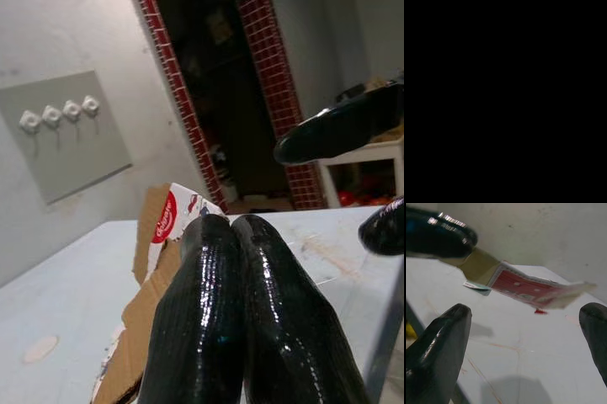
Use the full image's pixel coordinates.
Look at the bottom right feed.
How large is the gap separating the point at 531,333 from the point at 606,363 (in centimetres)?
29.6

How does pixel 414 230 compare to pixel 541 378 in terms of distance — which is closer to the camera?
pixel 414 230

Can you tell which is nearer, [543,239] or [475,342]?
[475,342]

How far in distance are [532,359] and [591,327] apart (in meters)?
0.234

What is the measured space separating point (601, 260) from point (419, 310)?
2.730 feet

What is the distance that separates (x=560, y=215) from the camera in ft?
2.807

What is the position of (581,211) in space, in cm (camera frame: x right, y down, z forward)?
(37.5, -45.8, 81.1)

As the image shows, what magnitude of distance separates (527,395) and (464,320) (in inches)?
8.05

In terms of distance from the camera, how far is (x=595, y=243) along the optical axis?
80.8 cm

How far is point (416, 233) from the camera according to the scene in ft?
0.377

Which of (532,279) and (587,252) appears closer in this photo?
(532,279)

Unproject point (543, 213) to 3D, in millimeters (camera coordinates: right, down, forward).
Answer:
(200, -490, 904)

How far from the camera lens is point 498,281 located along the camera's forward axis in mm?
173

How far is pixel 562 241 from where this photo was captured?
0.866 meters

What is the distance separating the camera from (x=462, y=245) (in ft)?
0.386

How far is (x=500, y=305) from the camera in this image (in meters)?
0.416

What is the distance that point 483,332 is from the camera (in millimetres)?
317
